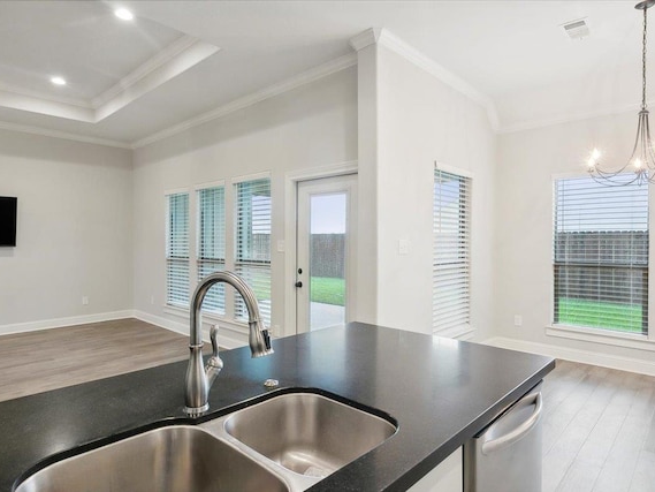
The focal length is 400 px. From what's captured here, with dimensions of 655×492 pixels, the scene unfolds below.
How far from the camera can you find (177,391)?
3.83ft

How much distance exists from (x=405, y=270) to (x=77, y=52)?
3946mm

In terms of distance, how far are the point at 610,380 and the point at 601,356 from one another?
58cm

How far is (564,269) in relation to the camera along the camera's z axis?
187 inches

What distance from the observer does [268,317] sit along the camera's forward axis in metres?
4.66

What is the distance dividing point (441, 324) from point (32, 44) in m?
4.97

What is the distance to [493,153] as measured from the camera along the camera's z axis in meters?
5.20

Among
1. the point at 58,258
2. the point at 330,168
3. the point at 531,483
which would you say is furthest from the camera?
the point at 58,258

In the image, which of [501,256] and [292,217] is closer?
[292,217]

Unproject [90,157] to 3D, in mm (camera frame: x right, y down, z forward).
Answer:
(-4004, -1495, 6654)

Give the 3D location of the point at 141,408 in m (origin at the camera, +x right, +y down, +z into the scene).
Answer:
(-0.50, 0.43, 1.05)

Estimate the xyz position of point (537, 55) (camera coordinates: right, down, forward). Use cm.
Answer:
(196, -178, 376)

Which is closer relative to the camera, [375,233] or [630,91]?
[375,233]

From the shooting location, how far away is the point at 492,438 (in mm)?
1071

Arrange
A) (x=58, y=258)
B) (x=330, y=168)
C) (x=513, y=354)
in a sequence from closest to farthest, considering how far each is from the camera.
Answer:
1. (x=513, y=354)
2. (x=330, y=168)
3. (x=58, y=258)

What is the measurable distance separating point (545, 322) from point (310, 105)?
148 inches

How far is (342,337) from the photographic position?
6.10 ft

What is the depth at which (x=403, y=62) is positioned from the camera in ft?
11.9

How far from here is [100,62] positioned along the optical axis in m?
4.28

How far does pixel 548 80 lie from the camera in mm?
4309

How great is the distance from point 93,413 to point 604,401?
395 cm

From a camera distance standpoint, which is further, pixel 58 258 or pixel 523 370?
pixel 58 258

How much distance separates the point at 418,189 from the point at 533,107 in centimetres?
213
